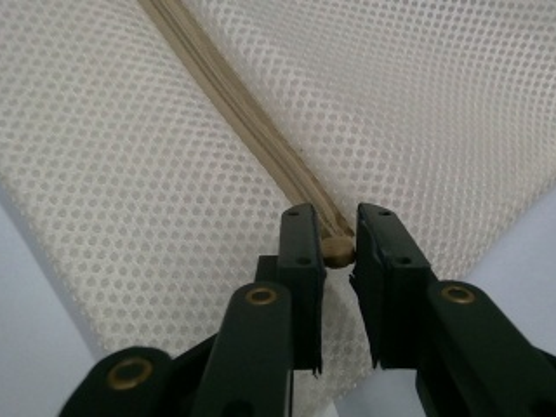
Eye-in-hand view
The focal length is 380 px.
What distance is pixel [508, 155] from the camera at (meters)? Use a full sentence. From the lens, pixel [508, 155] is about 0.157 m away.
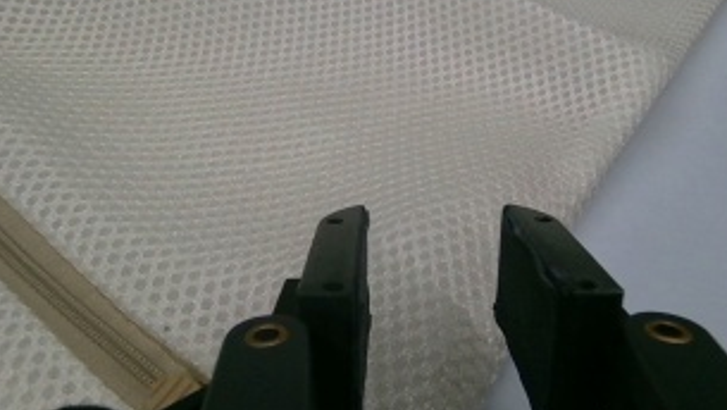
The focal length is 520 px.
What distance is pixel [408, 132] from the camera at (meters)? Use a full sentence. From the lens, pixel [408, 132] is about 0.188 m away.
